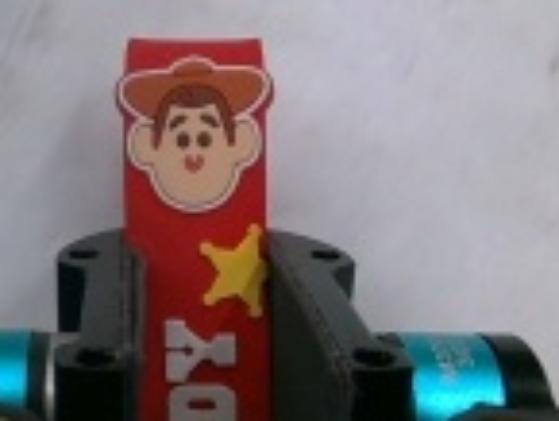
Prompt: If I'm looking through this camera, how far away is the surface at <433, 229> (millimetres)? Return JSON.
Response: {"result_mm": 121}

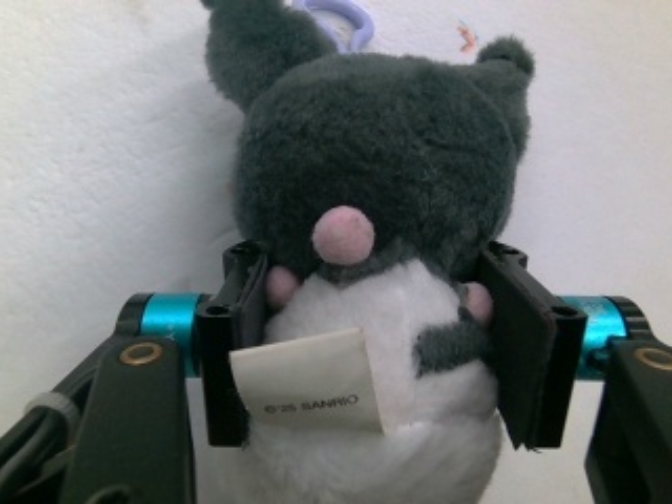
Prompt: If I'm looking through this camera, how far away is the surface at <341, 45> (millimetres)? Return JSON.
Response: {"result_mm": 152}

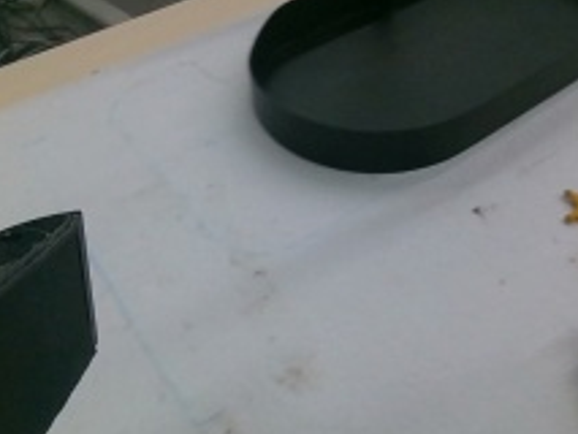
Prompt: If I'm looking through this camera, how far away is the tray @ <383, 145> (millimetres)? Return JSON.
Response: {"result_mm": 302}

